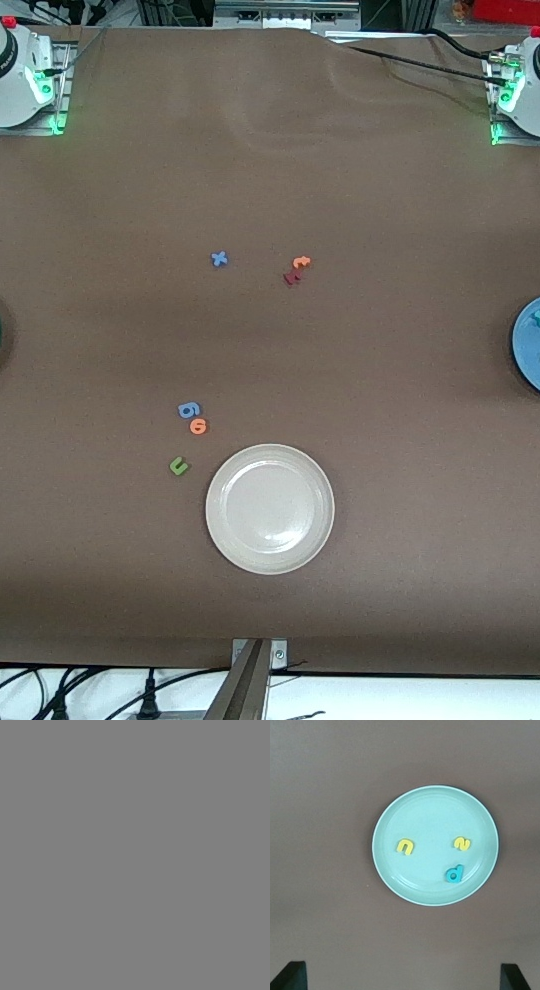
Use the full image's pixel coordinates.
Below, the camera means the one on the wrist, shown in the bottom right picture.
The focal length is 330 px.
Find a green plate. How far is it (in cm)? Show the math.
Location: (396, 875)
Endpoints: (372, 845), (498, 845)
Apparent size = 498 - 372 = 126 px
Physical size: about 19.9 cm
Distance = focal length * physical size / apparent size = 330 * 19.9 / 126 = 52.1 cm
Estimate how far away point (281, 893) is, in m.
0.556
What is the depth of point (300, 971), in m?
0.142
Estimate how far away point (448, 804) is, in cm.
51.4
